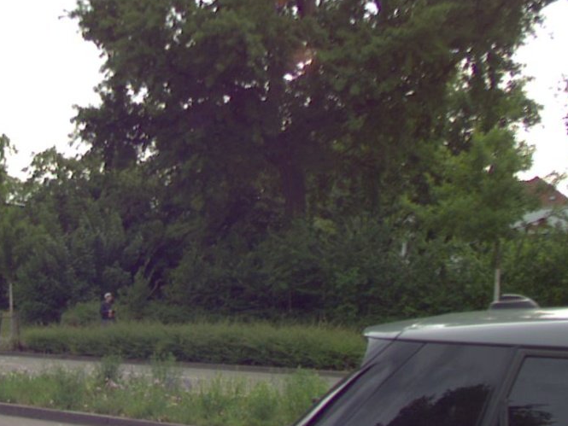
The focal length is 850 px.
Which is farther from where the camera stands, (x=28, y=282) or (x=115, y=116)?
(x=28, y=282)

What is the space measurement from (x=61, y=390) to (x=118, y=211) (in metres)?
34.6

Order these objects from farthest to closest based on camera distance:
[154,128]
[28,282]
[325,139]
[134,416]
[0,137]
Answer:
[0,137] → [28,282] → [154,128] → [325,139] → [134,416]

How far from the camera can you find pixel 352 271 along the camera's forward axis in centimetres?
2659

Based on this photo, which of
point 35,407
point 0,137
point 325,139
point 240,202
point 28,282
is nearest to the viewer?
point 35,407

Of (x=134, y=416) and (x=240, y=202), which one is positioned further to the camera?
(x=240, y=202)

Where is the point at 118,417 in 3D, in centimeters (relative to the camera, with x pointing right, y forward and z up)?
(-174, 889, -212)

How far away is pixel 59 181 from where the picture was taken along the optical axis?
129 ft

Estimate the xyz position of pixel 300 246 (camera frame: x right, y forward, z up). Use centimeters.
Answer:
(47, 3136, -116)

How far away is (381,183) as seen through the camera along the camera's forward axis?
3294cm

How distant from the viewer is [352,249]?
2723 centimetres

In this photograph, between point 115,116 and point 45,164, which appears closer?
point 115,116

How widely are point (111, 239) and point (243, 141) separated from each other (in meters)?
10.1

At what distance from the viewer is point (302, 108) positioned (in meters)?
30.1

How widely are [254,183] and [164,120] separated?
6.67 metres

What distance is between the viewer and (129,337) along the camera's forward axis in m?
22.2

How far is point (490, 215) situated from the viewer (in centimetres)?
1839

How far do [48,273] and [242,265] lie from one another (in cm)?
1188

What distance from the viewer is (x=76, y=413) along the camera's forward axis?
30.1ft

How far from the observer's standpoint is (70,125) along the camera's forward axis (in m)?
31.8

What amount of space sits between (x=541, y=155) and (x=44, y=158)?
2930 cm

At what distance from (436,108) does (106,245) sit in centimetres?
1770

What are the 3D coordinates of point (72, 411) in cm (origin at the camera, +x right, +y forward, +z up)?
(-236, 936, -219)
